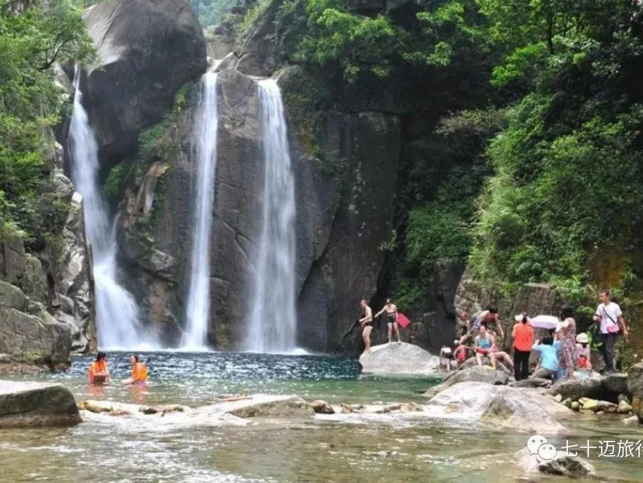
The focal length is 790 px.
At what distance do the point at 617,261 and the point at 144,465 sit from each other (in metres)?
11.6

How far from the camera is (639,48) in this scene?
16.7 metres

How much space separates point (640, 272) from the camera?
48.7 feet

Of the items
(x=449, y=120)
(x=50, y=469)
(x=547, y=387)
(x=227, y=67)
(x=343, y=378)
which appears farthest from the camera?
(x=227, y=67)

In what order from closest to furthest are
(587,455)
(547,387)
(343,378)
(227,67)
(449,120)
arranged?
(587,455) → (547,387) → (343,378) → (449,120) → (227,67)

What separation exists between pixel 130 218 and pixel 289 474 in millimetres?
26817

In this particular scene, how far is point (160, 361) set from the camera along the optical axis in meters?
21.9

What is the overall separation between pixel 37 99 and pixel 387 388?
1436 cm

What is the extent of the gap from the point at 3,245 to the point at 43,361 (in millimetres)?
3431

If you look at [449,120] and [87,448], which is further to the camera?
[449,120]

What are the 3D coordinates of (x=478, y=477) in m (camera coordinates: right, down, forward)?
(1.26, 1.90, 6.37)

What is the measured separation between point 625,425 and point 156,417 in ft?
19.1

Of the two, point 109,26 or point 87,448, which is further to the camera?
point 109,26

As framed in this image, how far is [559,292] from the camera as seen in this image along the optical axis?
52.0 ft

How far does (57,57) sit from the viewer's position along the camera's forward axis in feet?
80.8

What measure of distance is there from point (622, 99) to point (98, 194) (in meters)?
22.0

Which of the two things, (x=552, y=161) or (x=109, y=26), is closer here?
(x=552, y=161)

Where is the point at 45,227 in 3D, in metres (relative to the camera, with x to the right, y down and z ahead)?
(-7.96, -0.40, 22.53)

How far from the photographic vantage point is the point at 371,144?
32.5 meters

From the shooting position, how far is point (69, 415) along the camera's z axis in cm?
906

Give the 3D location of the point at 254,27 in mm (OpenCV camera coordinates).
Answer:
(-3135, -9940, 36553)

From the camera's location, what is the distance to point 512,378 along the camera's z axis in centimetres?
1564

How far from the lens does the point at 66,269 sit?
24773mm
